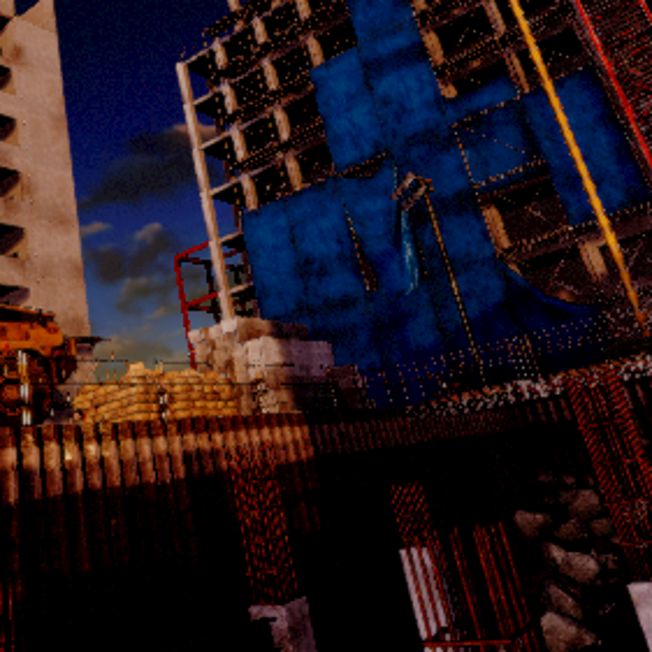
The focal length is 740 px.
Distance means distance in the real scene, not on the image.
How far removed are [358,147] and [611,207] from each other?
591 inches

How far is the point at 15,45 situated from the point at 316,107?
22.9 meters

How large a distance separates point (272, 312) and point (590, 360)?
19123 mm

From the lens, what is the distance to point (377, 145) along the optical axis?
47.4m

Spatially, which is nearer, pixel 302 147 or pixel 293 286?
pixel 293 286

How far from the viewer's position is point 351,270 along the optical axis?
48.1 m

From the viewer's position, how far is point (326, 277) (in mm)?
48913

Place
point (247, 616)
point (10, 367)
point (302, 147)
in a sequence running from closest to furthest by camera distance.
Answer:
point (10, 367), point (247, 616), point (302, 147)

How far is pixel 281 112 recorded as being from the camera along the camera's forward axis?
5326cm

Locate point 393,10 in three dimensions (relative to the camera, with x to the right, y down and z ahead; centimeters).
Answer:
(449, -2057, 4715)

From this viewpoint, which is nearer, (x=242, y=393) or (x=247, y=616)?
(x=247, y=616)

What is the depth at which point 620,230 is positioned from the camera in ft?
140

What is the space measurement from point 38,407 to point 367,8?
40.4m

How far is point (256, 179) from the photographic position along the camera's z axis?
5196cm

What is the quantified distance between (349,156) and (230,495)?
34032mm

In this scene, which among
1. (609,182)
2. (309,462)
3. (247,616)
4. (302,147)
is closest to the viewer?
(247,616)

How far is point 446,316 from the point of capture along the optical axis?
4505 centimetres

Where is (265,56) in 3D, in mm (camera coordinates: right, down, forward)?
(-4367, -20382, 53907)

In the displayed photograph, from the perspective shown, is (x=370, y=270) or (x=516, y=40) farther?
(x=370, y=270)

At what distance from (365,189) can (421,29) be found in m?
11.4

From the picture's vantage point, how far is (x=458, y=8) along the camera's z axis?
51.3 metres

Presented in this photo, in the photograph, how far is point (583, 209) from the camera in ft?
137

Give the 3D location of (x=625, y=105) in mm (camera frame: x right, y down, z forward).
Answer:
(14835, -11405, 39610)
